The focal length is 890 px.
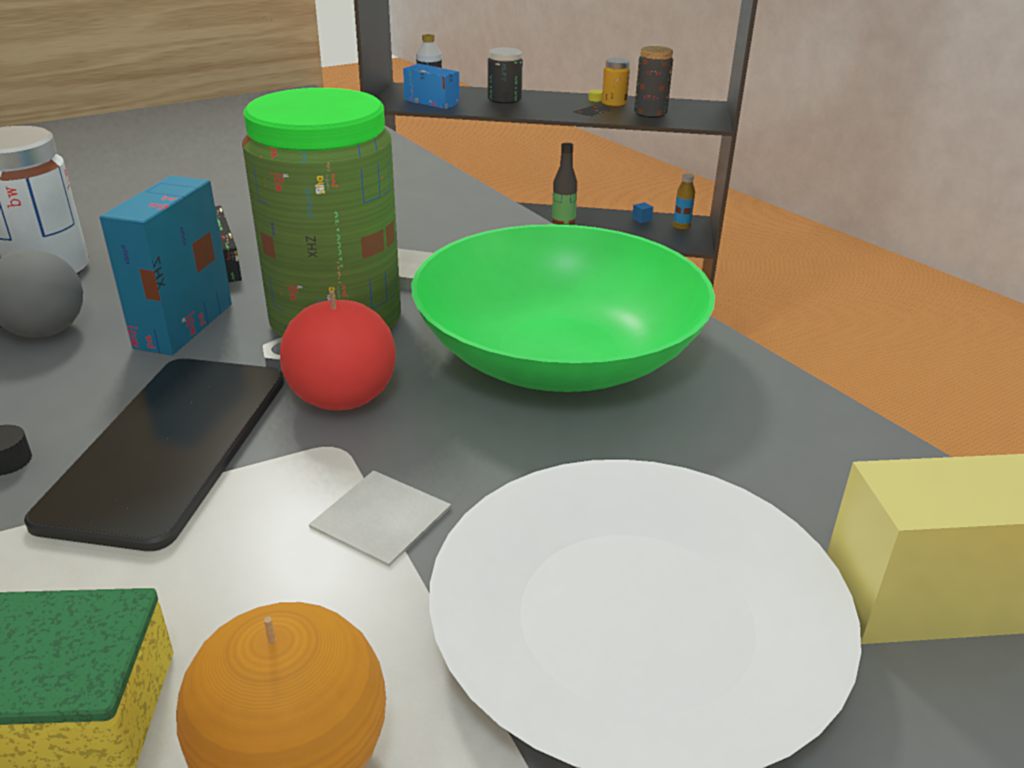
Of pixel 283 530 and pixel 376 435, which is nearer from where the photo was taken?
pixel 283 530

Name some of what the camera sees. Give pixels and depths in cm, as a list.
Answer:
- bowl (562, 304): 62.1 cm
- tile (380, 517): 43.9 cm

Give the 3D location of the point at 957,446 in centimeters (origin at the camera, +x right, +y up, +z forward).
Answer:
(102.7, -14.4, 205.2)

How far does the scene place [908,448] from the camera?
49.8cm

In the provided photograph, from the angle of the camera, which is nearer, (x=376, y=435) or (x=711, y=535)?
(x=711, y=535)

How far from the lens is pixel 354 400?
1.636 feet

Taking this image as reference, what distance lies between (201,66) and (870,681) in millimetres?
974

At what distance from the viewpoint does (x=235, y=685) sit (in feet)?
0.927

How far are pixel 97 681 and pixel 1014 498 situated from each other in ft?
1.174

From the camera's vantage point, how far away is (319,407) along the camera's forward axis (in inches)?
20.04

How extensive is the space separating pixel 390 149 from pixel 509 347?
143mm

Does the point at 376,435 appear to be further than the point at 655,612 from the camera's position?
Yes

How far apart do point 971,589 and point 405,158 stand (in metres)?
0.676

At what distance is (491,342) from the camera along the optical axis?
0.579m

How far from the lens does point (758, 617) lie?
0.385 m

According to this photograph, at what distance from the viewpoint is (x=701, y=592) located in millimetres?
398

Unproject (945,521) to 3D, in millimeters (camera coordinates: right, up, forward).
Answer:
(170, -54, 350)

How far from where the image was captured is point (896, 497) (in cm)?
36.2
